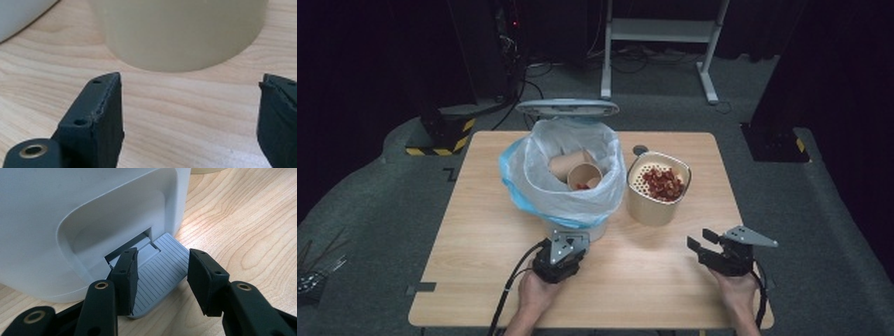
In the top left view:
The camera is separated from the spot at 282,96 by 8.7 centimetres.
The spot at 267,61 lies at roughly 20.4 centimetres from the camera.
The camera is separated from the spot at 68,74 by 23.3 centimetres.
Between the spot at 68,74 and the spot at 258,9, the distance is 14.2 centimetres.
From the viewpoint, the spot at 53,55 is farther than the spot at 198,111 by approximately 6.3 centimetres.
